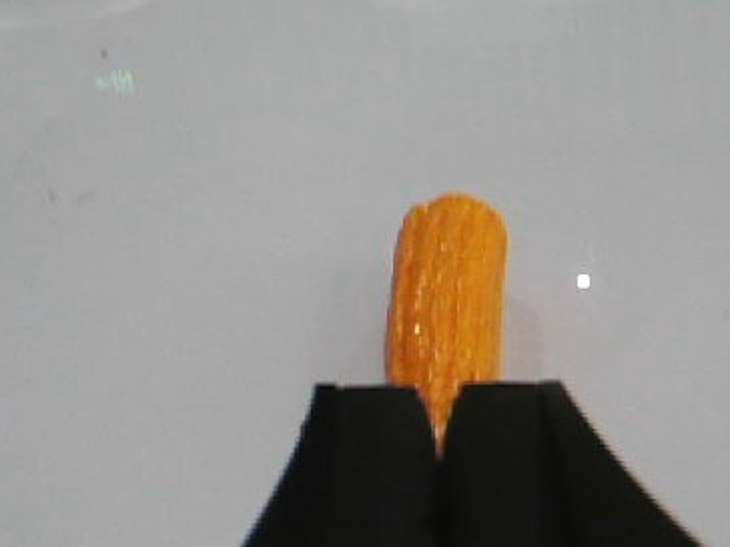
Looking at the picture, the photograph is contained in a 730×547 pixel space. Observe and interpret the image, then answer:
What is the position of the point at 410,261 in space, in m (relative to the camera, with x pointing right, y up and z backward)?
(0.017, 0.005, -0.381)

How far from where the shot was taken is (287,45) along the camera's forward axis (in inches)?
27.17

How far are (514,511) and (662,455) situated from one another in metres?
0.258

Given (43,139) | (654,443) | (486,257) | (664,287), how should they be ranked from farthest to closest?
1. (43,139)
2. (664,287)
3. (486,257)
4. (654,443)

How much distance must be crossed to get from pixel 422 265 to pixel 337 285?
0.079 m

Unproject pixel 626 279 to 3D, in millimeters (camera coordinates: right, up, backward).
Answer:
(112, -3, -417)

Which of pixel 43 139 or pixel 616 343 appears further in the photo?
pixel 43 139

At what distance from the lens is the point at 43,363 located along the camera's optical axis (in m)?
0.428

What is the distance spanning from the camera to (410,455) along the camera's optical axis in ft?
0.341

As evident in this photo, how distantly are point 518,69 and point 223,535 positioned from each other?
37.4cm

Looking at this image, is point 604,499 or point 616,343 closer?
point 604,499

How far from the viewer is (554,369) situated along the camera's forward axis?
0.379 m

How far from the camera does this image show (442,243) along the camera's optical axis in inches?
15.05

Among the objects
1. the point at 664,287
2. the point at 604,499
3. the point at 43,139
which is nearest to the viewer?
the point at 604,499

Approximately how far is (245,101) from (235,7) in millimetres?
180

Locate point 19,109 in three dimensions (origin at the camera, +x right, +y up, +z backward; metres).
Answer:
(-0.226, 0.108, -0.657)

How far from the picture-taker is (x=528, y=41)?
64.3 cm

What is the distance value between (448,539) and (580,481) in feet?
0.045

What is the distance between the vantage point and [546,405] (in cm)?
11.2

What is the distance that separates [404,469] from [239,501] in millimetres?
257

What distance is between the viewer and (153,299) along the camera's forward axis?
45.5cm

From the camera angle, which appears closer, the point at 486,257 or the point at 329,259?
the point at 486,257

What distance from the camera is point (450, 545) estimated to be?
0.093 m
